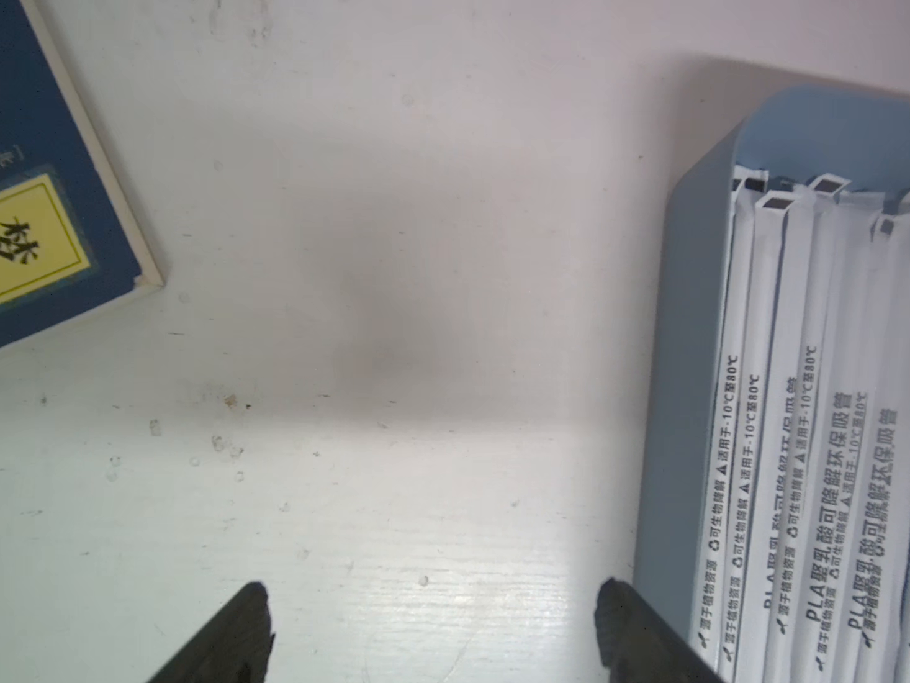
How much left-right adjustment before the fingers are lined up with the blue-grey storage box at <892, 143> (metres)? 0.167 metres to the right
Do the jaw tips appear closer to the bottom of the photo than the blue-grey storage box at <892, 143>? yes
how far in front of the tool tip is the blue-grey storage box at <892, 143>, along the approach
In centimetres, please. 11.1 centimetres
